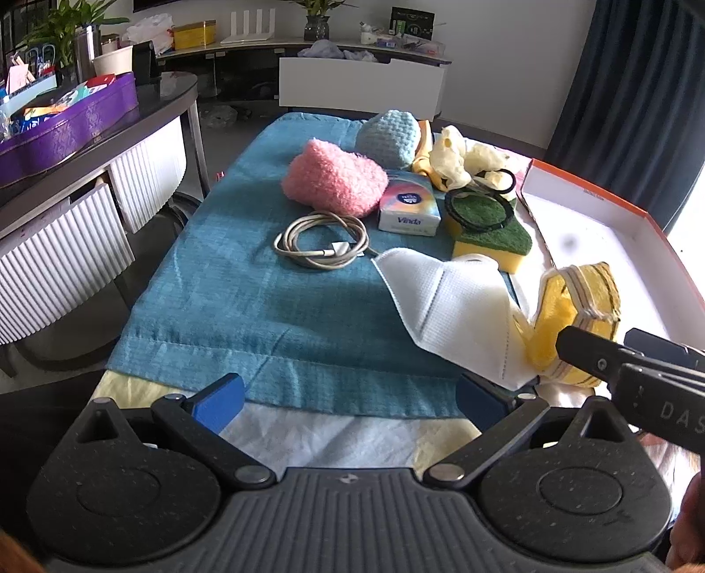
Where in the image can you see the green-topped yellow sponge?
(493, 228)
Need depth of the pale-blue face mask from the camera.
I can't spot any pale-blue face mask.
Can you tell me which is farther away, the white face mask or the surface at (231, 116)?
The surface at (231, 116).
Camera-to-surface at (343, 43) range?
Roughly 0.986 m.
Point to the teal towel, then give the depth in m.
(247, 300), 0.219 m
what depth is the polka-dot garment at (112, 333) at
I'd need a view that shows the polka-dot garment, and this one doesn't.
